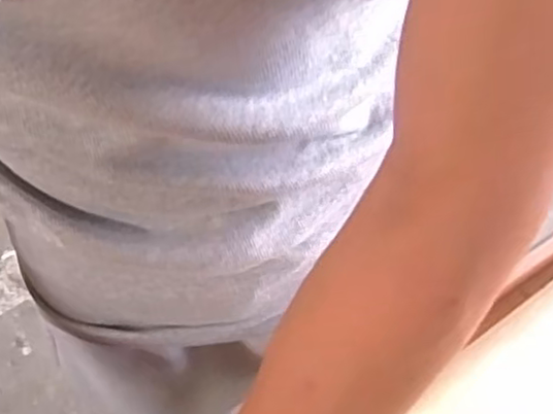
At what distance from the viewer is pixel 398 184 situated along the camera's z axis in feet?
0.875

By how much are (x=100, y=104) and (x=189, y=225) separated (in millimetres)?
126

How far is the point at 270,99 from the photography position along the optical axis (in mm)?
300

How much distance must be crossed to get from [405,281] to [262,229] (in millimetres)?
118

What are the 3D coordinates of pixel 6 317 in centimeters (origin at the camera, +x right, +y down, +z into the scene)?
(-54.7, 22.3, 129.9)

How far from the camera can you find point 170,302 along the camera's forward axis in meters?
0.395

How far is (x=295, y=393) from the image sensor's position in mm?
296

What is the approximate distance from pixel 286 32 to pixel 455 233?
0.099 meters

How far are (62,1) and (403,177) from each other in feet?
0.440

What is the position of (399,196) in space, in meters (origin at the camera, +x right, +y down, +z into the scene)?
(0.044, -0.003, 0.265)

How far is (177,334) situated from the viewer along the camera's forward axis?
433mm

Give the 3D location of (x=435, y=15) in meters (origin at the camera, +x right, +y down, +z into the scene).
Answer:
(0.045, -0.055, 0.221)

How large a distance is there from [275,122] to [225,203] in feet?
0.187

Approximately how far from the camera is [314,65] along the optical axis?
1.018 ft

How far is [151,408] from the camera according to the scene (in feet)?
1.742

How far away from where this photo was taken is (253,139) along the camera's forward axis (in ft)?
0.947

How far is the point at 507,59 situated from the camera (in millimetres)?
216
